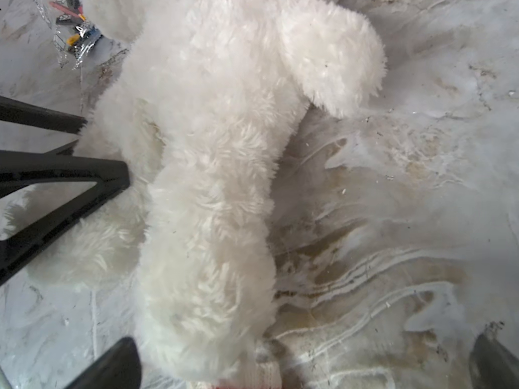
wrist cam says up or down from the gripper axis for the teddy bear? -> up
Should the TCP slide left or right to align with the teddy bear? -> left
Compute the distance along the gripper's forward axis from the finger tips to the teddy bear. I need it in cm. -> 11.8 cm
